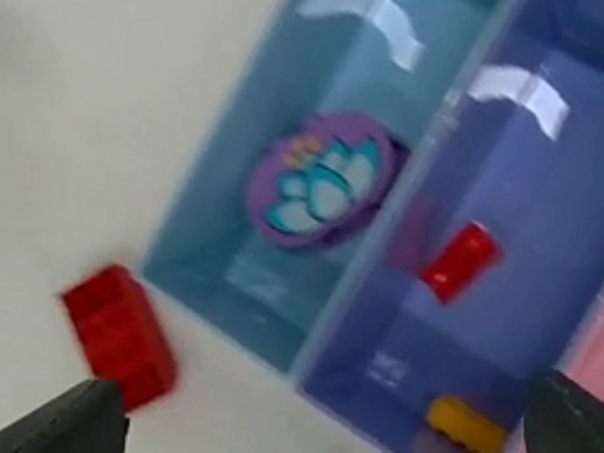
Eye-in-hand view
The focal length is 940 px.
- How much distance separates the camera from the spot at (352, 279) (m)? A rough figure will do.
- 0.31 m.
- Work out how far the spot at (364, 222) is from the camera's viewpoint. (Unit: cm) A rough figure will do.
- 37 cm.
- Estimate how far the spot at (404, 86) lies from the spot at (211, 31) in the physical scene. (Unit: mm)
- 94 mm.
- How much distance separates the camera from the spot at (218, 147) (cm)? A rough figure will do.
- 34 cm.
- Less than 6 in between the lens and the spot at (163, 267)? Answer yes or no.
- No.
